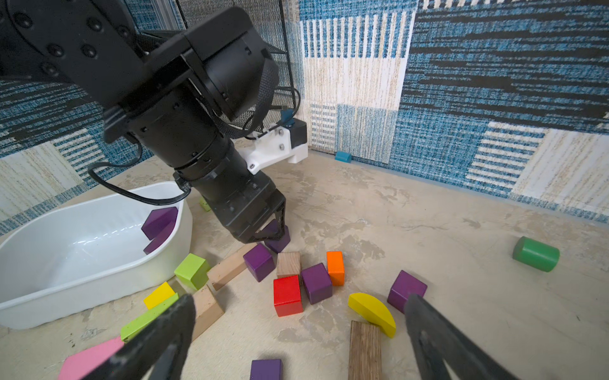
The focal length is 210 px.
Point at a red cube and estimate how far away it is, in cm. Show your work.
Position in the image: (286, 287)
Endpoints: (274, 298), (300, 294)
Apparent size = √((300 − 274)² + (298 − 294)²) = 26 px
True size ≈ 3.0 cm
Depth = focal length × true size / apparent size = 210 × 3.0 / 26 = 24.2 cm
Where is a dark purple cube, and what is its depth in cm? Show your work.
Position in the image: (407, 285)
Endpoints: (396, 308), (415, 277)
Apparent size = √((415 − 396)² + (308 − 277)²) = 36 px
True size ≈ 3.9 cm
Depth = focal length × true size / apparent size = 210 × 3.9 / 36 = 22.8 cm
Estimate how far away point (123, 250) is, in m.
0.354
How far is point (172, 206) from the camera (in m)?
0.381
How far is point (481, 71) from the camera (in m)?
0.322
